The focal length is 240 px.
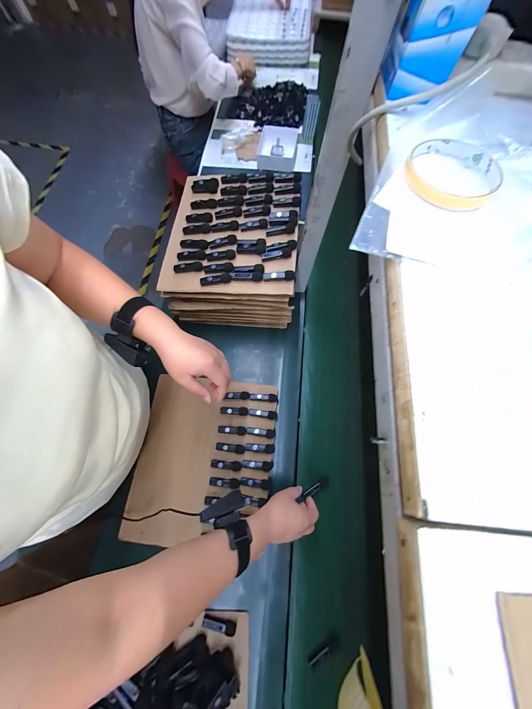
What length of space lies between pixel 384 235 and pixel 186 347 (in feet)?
0.920

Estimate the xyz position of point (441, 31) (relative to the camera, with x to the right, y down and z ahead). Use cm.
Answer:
(15.4, -28.5, 21.2)

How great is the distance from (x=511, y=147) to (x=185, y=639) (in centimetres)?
84.4

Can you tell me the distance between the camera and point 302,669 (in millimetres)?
453

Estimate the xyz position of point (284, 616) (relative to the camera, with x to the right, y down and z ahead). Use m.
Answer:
(0.036, 0.520, 0.478)

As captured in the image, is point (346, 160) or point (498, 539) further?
point (346, 160)

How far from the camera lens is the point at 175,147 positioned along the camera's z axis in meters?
1.115

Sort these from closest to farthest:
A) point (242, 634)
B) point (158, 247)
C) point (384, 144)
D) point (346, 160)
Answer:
point (384, 144)
point (346, 160)
point (242, 634)
point (158, 247)

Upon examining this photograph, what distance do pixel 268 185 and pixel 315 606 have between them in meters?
0.918

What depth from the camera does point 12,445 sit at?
7.14 inches

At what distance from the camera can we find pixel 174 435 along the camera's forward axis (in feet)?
1.780

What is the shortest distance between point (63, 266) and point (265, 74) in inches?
51.56

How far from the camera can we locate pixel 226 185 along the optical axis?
60.1cm

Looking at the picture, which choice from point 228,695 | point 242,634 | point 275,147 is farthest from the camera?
point 275,147

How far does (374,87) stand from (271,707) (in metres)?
0.931

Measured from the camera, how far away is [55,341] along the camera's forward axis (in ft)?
0.724

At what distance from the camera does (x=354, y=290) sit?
71.3 cm

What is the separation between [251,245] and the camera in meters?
0.528

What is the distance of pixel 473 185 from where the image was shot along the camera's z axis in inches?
9.05

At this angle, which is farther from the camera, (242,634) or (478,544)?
(242,634)

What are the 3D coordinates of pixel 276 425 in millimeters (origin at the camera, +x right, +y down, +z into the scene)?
(27, 177, 602)

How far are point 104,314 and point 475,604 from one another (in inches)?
17.84

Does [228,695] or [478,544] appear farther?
[228,695]
